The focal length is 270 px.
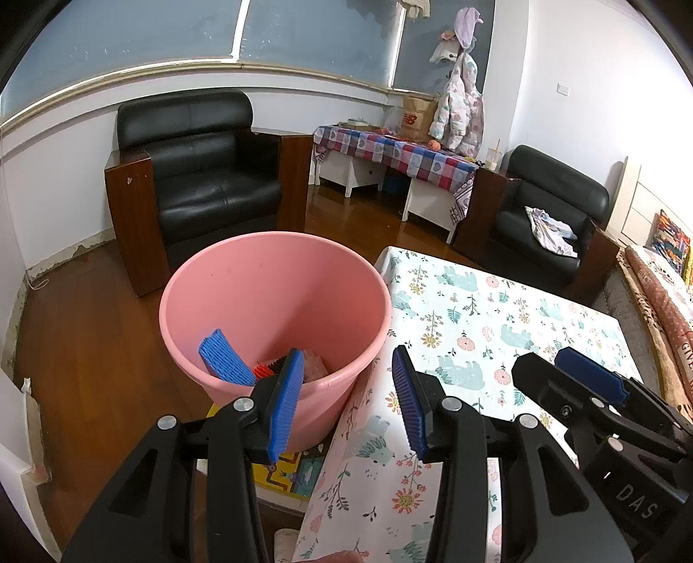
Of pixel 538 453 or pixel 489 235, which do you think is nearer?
pixel 538 453

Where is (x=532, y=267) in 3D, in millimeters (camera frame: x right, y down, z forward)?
(985, -100, 1173)

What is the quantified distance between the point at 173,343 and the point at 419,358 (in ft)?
0.73

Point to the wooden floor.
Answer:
(87, 347)

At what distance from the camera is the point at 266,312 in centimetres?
37.6

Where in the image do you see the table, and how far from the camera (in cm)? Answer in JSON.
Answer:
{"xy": [498, 311], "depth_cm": 32.8}

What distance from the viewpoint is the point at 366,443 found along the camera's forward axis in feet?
0.56

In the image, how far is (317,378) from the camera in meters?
0.38

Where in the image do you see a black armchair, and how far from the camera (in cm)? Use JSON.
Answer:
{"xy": [203, 173], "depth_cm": 107.6}

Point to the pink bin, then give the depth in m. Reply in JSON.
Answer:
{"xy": [225, 276], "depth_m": 0.309}

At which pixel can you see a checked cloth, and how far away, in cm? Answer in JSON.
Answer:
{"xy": [403, 152], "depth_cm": 151.0}

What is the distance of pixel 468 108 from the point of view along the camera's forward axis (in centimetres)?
140.5

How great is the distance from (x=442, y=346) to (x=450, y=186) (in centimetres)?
140.5

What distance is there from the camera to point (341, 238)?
1.46 m

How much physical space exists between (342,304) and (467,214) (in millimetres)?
1317

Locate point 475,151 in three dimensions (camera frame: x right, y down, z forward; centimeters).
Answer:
(93.6, -98.6, 161.4)

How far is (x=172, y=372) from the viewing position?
26.00 inches

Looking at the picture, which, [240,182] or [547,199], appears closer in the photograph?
[240,182]

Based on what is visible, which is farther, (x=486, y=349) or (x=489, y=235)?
(x=489, y=235)

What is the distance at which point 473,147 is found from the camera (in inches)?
63.37

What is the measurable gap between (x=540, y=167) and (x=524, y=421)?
6.522ft

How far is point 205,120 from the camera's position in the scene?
106.8 cm
